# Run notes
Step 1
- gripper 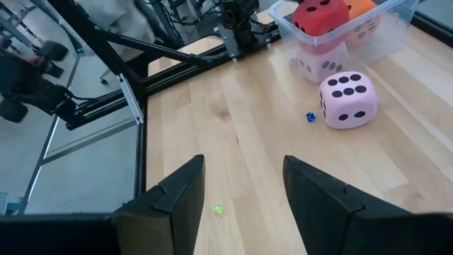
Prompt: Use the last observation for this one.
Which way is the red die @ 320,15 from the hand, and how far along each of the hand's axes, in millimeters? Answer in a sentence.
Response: Relative to the jaws and in their own frame, the red die @ 320,15 is 159 mm to the right, 98 mm up and 355 mm forward.

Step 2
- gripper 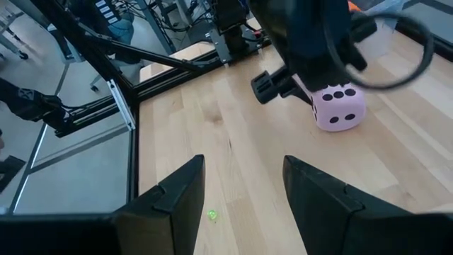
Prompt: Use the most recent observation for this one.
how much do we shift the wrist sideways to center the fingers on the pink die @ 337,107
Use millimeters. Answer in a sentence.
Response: The lateral offset of the pink die @ 337,107 from the gripper fingertips is 185 mm to the right.

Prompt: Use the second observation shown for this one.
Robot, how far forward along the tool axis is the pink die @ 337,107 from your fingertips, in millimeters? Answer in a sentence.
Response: The approach depth from the fingertips to the pink die @ 337,107 is about 288 mm.

